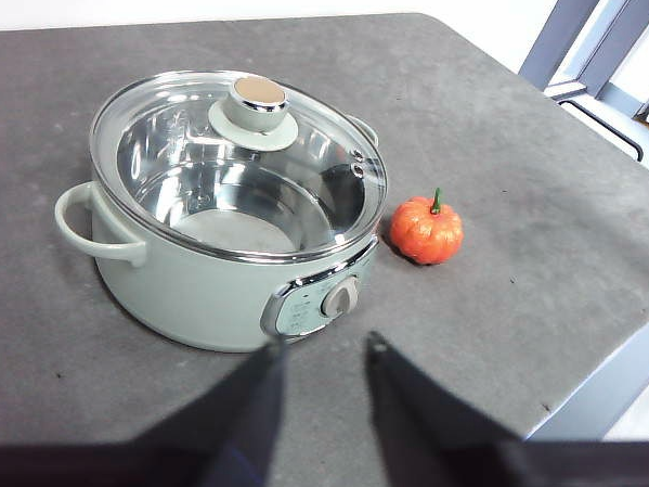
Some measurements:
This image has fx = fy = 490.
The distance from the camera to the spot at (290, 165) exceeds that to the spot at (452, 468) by 0.433m.
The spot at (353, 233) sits 0.384m from the camera.
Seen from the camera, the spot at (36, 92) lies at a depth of 0.615m.
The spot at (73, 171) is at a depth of 0.539m.
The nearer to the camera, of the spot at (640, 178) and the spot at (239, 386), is the spot at (239, 386).
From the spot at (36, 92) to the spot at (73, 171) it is 0.157m.
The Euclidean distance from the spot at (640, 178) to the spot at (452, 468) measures 0.968m.
